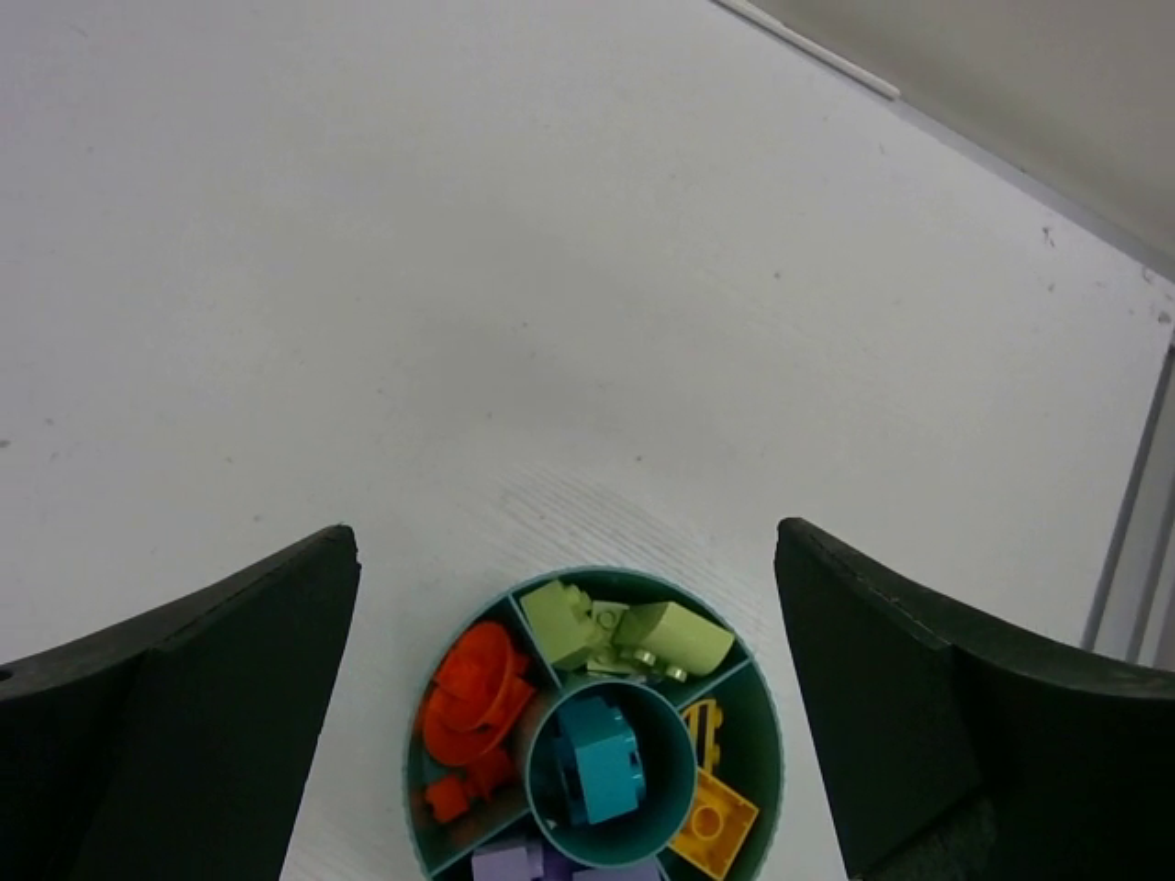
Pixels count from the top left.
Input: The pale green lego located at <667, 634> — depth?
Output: The depth is 293 mm.
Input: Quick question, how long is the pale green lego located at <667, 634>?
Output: Best guess, 47 mm.
